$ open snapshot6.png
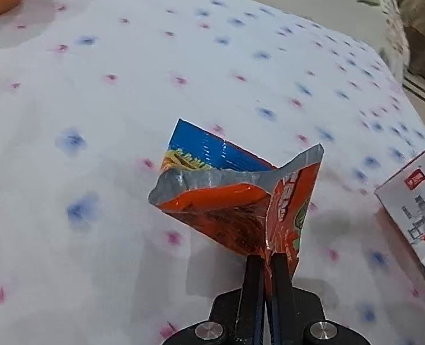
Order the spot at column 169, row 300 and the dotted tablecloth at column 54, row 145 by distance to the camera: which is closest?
the spot at column 169, row 300

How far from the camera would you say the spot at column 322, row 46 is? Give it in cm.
approximately 32.2 cm

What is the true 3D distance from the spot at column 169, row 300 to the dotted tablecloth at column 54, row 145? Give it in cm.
approximately 9.5 cm

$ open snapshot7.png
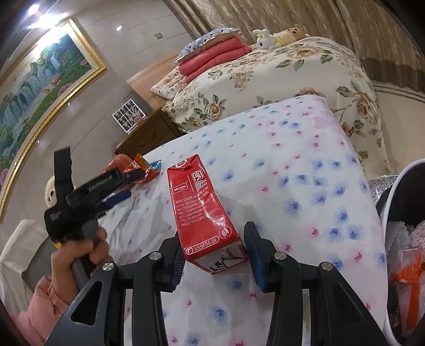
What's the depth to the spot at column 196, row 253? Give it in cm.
approximately 7.4 cm

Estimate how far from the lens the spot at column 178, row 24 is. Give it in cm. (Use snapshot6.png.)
approximately 26.9 cm

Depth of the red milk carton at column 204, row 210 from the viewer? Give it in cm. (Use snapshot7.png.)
approximately 8.9 cm

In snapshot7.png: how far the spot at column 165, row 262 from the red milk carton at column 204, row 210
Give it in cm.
approximately 3.5 cm

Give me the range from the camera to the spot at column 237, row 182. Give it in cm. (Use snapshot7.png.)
approximately 16.0 cm

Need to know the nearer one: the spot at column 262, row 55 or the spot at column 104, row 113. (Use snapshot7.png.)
the spot at column 262, row 55

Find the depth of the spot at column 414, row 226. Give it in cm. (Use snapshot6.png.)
approximately 16.0 cm

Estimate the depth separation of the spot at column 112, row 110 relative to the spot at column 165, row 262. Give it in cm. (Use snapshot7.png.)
approximately 107.3 cm

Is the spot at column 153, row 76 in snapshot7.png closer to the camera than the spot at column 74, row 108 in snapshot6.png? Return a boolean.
false

